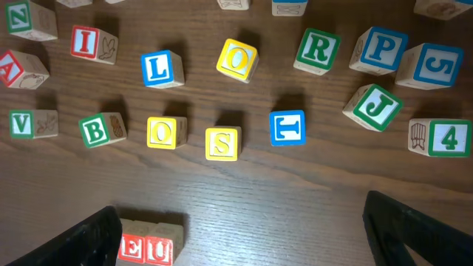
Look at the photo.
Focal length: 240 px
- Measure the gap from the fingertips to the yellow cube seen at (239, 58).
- ~15.5 cm.
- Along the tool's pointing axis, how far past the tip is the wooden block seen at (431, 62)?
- ~12.4 cm.
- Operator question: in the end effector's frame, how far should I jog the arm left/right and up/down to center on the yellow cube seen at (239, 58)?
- Right: 0.3 cm, up: 4.2 cm.
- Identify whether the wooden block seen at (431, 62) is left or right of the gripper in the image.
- Right.
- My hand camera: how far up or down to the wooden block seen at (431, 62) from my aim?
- Up: 4.3 cm.
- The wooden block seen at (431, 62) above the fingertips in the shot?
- Yes.
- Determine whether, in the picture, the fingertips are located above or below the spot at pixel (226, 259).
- Above.
